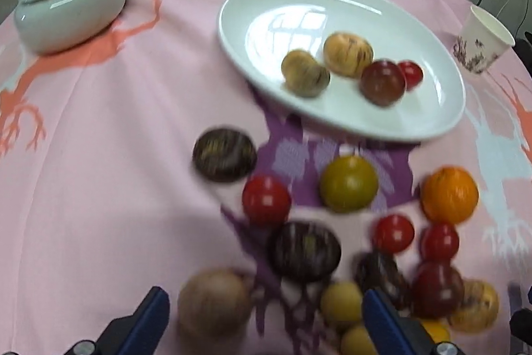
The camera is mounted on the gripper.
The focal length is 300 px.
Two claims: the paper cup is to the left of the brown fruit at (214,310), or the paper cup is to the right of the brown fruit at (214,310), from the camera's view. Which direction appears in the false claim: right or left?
left

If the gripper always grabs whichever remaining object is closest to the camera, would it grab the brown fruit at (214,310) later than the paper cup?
no

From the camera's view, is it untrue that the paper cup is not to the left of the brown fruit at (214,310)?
no

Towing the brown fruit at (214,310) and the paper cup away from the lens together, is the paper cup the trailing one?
no

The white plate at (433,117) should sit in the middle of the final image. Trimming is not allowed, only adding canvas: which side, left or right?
right

